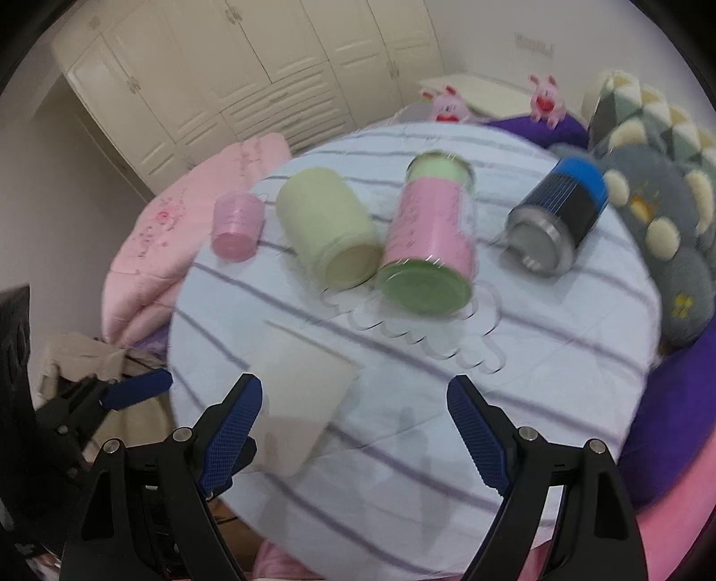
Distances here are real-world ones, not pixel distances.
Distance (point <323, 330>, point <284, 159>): 109.0 centimetres
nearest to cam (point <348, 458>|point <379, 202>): point <348, 458>
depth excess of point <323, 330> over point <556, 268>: 6.2 centimetres
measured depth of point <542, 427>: 13.4 centimetres
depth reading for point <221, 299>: 29.3 centimetres
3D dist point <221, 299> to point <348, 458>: 22.3 centimetres
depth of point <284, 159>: 105.3 centimetres
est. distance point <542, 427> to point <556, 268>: 11.5 centimetres
